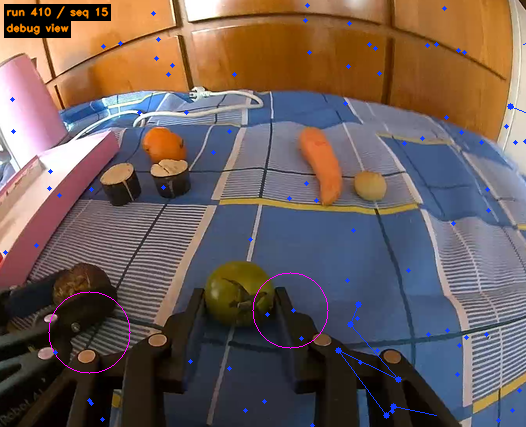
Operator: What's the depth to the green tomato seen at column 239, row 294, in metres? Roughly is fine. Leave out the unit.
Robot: 0.10
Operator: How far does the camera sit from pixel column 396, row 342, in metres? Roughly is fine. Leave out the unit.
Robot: 0.09
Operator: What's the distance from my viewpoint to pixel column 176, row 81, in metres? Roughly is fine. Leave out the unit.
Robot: 0.41
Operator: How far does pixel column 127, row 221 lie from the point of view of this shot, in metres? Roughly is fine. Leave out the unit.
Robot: 0.17
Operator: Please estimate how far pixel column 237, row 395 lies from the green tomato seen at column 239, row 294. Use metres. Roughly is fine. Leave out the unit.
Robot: 0.05
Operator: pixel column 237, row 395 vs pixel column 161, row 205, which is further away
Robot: pixel column 161, row 205
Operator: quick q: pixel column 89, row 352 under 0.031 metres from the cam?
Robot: nope
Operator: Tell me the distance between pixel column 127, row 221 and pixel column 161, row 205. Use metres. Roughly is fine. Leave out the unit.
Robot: 0.03
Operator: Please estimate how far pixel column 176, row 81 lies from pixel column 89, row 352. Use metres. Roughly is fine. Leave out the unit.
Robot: 0.49
